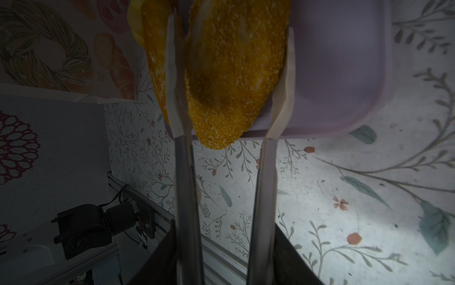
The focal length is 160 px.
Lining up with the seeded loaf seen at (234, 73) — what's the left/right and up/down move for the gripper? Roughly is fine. 0.01 m right / 0.07 m up.
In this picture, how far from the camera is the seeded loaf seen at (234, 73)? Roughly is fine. 0.11 m.
